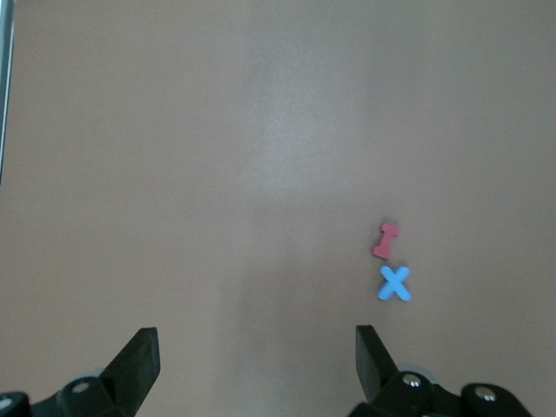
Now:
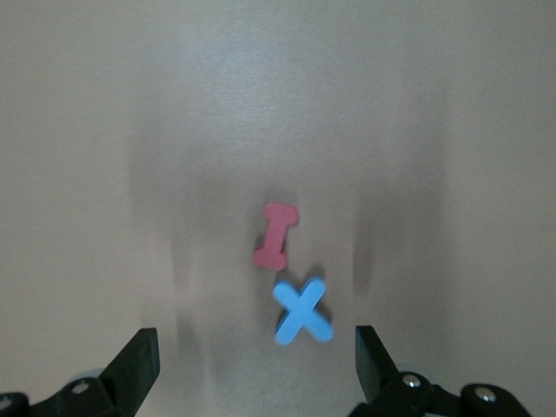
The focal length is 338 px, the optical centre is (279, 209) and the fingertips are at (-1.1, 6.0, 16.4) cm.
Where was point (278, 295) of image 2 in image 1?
[383, 272]
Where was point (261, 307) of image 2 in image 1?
[371, 278]
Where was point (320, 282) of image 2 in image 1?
[407, 268]
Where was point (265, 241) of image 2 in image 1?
[380, 242]
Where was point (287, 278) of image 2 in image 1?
[388, 264]
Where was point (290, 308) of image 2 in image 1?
[389, 280]
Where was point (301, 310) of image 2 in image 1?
[394, 282]
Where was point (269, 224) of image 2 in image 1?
[384, 234]
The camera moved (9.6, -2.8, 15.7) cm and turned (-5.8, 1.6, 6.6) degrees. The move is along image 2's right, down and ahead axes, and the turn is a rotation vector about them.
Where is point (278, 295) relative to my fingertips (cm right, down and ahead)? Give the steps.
Same point in image 1: (383, 272)
Lens distortion: small
With the camera's turn undone = (383, 272) rotated by (5.8, -1.6, -6.6) degrees = (376, 225)
Disparity in x = 376 − 278 = 98 px
Pixels from centre = 376 − 279 = 97 px
Depth = (focal length × move right − pixels from centre × move ahead) / disparity = (338 × 9.6 − 97 × 15.7) / 98 = (3244.8 − 1522.9) / 98 = 1721.9 / 98 = 17.6 cm
Right of the camera = (x − centre x) × depth / focal length = (278 − 279) × 17.6 / 338 = -0.1 cm
Down from the camera = (y − centre y) × depth / focal length = (295 − 209) × 17.6 / 338 = 4.5 cm
From the fingertips = (right, down, depth) − fingertips = (-0.1, 4.5, 17.6) − (-1.1, 6.0, 16.4) = (1.0, -1.5, 1.2) cm
Would the fingertips close on that exact spot? maybe
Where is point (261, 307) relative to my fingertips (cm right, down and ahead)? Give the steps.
Same point in image 1: (371, 278)
Lens distortion: small
With the camera's turn undone = (371, 278) rotated by (5.8, -1.6, -6.6) degrees = (365, 232)
Disparity in x = 365 − 261 = 104 px
Pixels from centre = 365 − 279 = 86 px
Depth = (focal length × move right − pixels from centre × move ahead) / disparity = (338 × 9.6 − 86 × 15.7) / 104 = (3244.8 − 1350.2) / 104 = 1894.6 / 104 = 18.2 cm
Right of the camera = (x − centre x) × depth / focal length = (261 − 279) × 18.2 / 338 = -1.0 cm
Down from the camera = (y − centre y) × depth / focal length = (307 − 209) × 18.2 / 338 = 5.3 cm
From the fingertips = (right, down, depth) − fingertips = (-1.0, 5.3, 18.2) − (-1.1, 6.0, 16.4) = (0.1, -0.7, 1.8) cm
Would the fingertips close on that exact spot? no
